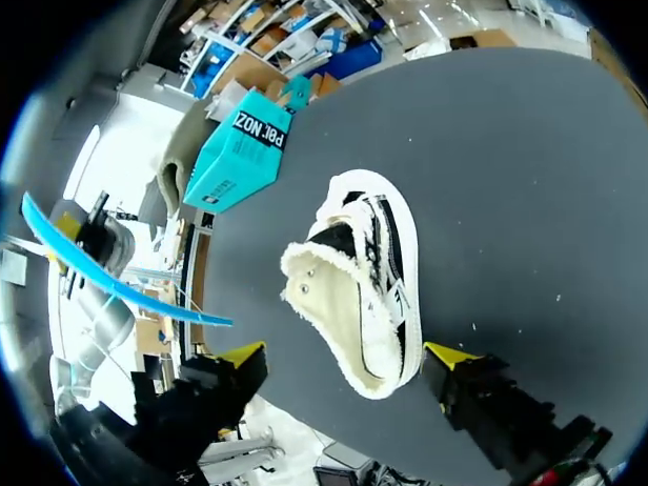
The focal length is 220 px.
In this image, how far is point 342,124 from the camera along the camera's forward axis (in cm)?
37.9

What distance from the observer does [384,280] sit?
17.9 centimetres

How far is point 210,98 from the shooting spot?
1.703 metres

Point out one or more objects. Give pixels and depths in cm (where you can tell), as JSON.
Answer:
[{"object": "dark grey desk", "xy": [517, 182], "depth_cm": 16.3}, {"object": "cream fleece-lined low shoe", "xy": [362, 276], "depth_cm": 15.2}, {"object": "thin blue foam insole", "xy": [128, 289]}, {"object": "teal cardboard shoebox", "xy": [240, 150], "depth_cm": 41.4}]

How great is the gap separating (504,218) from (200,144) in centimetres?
209.0

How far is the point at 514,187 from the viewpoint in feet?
0.539

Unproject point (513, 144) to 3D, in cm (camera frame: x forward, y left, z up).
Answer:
(16.8, -21.8, 12.4)

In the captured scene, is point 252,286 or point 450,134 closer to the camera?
point 450,134

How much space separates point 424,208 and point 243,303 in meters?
0.416

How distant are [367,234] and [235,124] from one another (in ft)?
1.325

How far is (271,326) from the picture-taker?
37.7cm

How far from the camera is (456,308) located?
0.186 m

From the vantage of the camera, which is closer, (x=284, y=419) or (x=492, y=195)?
(x=492, y=195)

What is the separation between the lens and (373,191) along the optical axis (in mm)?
233

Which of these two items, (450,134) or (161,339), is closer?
(450,134)

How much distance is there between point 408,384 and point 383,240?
16.2 centimetres

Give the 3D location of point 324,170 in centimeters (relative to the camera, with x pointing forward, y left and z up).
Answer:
(37.5, 0.0, 12.7)

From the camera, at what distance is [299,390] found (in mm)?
298
